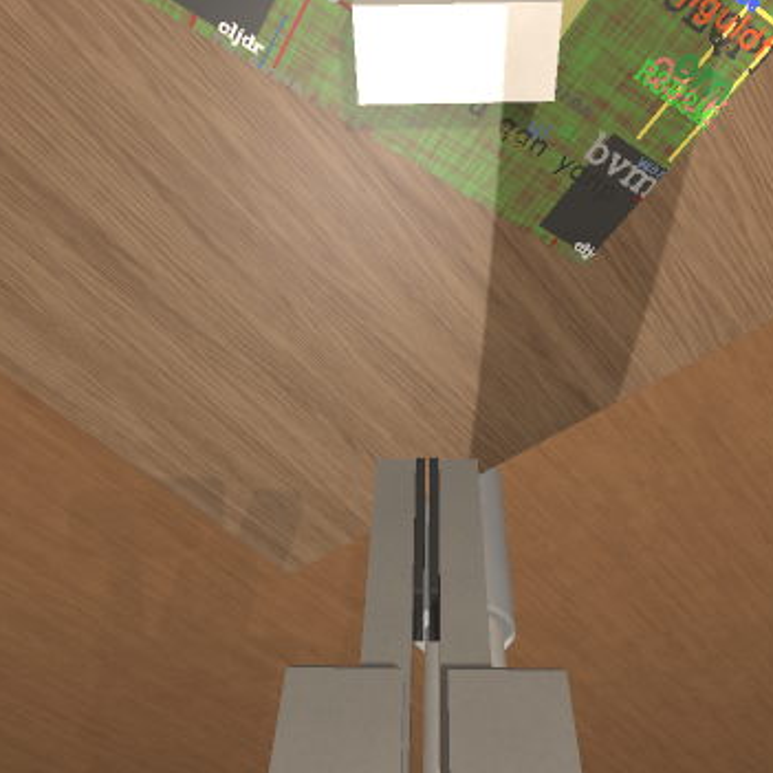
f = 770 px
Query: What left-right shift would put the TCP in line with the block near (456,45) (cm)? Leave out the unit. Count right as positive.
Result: +1.2
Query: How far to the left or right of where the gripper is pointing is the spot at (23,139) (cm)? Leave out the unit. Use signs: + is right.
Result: -22.0
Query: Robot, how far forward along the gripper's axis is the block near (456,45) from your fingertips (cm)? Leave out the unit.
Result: 24.6
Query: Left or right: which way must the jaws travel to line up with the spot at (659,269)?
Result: right
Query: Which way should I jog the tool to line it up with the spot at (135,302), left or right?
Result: left
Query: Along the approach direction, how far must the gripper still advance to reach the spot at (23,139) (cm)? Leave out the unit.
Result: 28.4
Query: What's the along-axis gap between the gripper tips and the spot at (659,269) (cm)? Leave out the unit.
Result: 28.7
